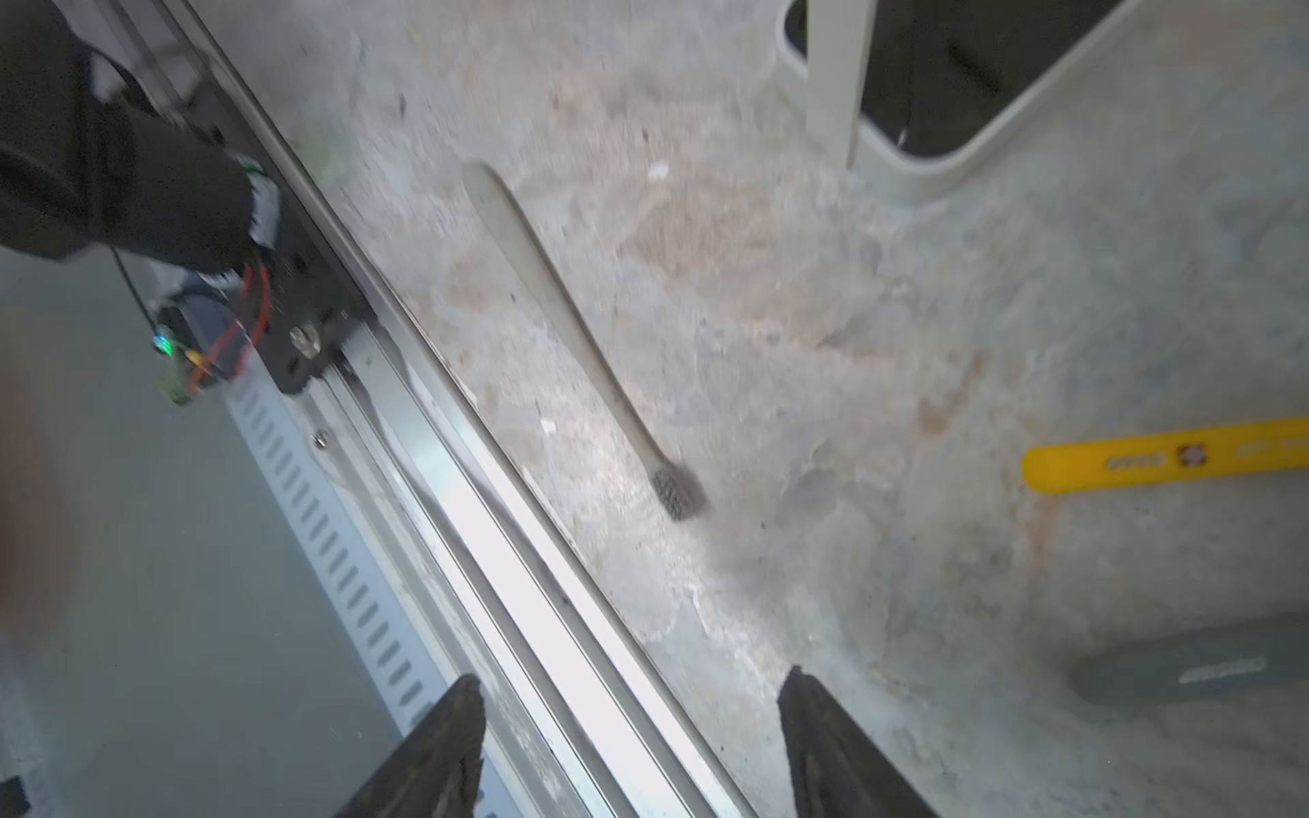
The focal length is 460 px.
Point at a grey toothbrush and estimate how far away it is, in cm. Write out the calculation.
Pixel: (488, 191)
Opposite edges: (470, 162), (683, 519)
Size in the image = sqrt((683 - 470)**2 + (519 - 162)**2) = 416 px
Real size ~ 19.6 cm
Distance from the camera = focal length * real size / size in the image = 460 * 19.6 / 416 = 21.7 cm
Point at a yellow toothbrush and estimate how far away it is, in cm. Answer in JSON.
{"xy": [1088, 464], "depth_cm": 13.5}
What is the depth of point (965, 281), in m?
0.155
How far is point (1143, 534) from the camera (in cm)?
13.8
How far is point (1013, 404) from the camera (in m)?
0.150
